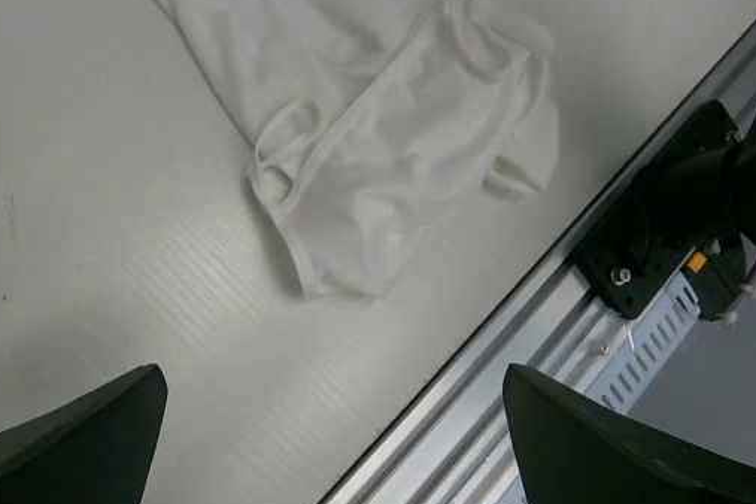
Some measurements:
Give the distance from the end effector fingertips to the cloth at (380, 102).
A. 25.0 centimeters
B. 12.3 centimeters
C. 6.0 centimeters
A. 25.0 centimeters
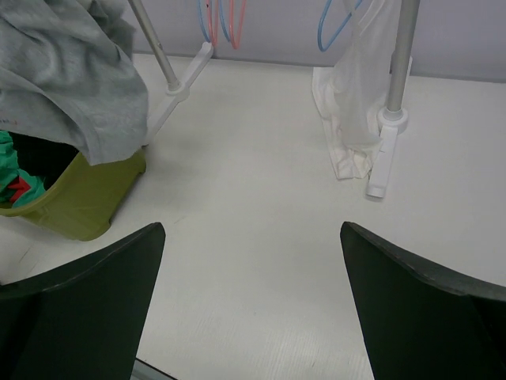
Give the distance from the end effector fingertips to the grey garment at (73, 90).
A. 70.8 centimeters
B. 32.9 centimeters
B. 32.9 centimeters
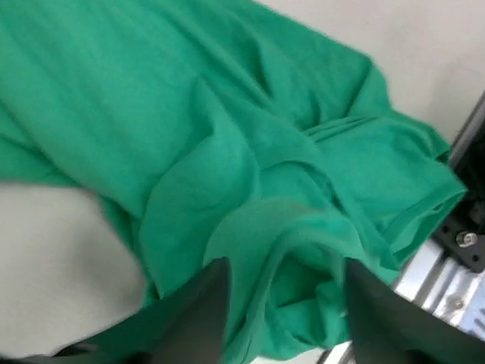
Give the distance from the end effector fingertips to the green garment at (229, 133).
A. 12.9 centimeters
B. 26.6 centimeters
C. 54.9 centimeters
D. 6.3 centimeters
A. 12.9 centimeters
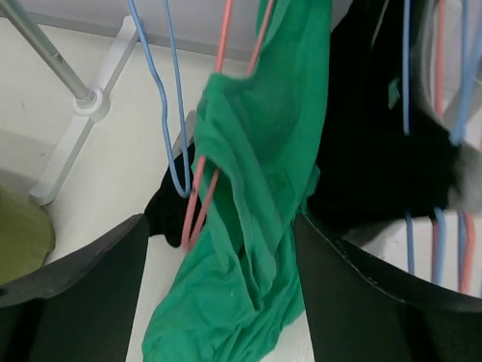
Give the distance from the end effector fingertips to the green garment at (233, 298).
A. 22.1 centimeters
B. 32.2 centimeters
B. 32.2 centimeters
